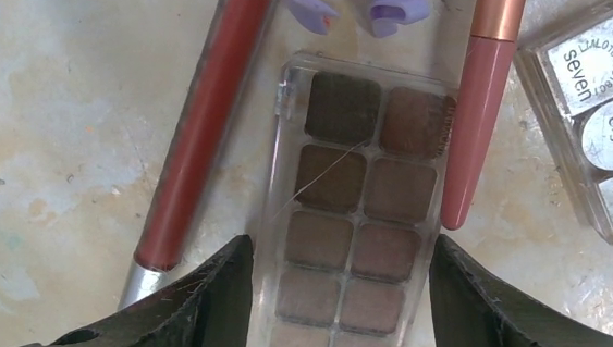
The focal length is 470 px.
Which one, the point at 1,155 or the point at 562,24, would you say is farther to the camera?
the point at 1,155

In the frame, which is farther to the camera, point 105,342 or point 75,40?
point 75,40

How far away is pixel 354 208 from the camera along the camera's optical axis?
0.139 m

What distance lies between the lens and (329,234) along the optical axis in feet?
0.470

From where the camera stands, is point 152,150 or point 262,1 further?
point 152,150

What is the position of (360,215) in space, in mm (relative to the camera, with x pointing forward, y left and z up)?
(140, -17, -13)

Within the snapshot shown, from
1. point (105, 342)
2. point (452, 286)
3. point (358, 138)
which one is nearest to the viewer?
point (105, 342)

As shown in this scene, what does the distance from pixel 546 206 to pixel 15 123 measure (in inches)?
6.37

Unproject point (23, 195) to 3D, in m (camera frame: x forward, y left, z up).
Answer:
(0.156, 0.088, -0.007)

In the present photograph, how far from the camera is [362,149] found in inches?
5.26

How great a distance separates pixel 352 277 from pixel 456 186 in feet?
0.149

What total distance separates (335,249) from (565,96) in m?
0.078

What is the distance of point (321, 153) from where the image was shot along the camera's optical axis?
13.6cm

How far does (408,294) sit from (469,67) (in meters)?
0.073

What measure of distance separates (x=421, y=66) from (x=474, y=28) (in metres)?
0.019

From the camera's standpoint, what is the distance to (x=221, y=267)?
11.2 cm

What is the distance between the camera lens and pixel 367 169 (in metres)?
0.135

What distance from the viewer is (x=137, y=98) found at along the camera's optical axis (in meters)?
0.141

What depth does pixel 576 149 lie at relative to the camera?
4.74 inches

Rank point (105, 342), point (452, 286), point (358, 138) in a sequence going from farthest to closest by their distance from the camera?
point (358, 138)
point (452, 286)
point (105, 342)

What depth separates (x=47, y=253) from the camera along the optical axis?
163 millimetres

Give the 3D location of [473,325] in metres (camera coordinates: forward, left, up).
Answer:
(0.090, -0.033, -0.030)

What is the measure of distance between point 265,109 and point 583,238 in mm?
107
